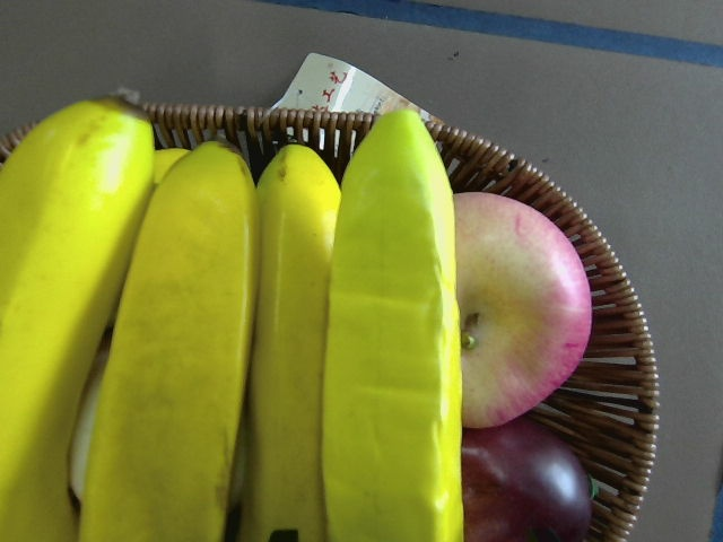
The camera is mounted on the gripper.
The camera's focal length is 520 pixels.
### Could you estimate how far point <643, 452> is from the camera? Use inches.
8.0 inches

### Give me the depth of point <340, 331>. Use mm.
138 millimetres

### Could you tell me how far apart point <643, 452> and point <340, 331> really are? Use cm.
14.4 centimetres

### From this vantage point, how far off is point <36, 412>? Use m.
0.142 metres

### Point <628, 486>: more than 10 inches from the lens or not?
no

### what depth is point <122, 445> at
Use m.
0.137 metres

